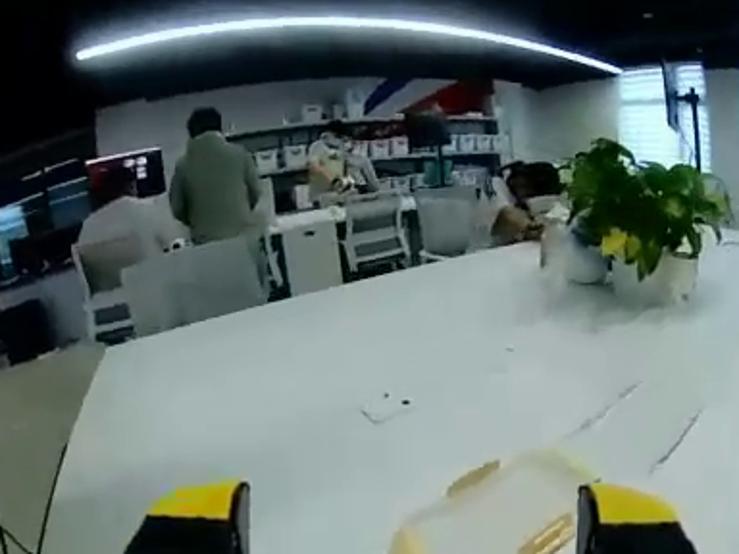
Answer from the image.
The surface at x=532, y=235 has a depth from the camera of 1427 mm.
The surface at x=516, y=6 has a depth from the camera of 3363 mm.
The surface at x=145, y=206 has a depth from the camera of 1997 mm.
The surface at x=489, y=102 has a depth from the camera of 6161 mm.
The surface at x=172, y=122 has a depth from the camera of 4655 mm.
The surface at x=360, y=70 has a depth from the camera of 5263 mm.
